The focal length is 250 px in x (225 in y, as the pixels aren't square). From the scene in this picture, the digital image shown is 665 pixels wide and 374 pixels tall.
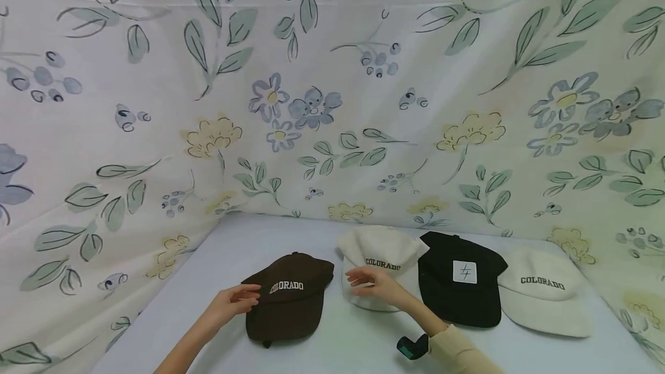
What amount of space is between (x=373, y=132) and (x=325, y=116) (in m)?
0.115

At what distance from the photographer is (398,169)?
62.4 centimetres

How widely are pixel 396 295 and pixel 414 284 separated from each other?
0.513ft

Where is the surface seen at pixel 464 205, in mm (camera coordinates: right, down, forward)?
(357, 55, 676)

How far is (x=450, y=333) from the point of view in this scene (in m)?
0.394

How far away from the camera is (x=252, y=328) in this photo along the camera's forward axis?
50.5 centimetres

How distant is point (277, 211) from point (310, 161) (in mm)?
252

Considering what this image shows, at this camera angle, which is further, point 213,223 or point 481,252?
point 213,223

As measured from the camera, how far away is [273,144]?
0.605m

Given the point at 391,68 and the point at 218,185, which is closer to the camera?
the point at 391,68

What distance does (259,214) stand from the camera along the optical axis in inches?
33.21

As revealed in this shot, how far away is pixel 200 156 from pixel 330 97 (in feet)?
1.084

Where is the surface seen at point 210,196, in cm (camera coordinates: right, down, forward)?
(-32.7, 2.9, 68.0)

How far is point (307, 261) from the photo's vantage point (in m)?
0.616

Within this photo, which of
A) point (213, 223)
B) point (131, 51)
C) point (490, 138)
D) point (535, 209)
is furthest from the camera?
point (213, 223)

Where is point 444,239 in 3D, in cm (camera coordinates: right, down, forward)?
(27.6, 14.2, 61.5)

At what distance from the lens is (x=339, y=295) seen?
0.564 meters

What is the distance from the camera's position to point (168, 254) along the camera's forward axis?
1.967ft

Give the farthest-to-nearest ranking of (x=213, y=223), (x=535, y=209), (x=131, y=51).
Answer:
(x=213, y=223)
(x=535, y=209)
(x=131, y=51)

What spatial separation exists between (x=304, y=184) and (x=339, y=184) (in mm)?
99

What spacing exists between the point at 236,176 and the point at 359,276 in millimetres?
435

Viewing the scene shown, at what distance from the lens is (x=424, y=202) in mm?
690

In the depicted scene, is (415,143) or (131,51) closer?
(131,51)
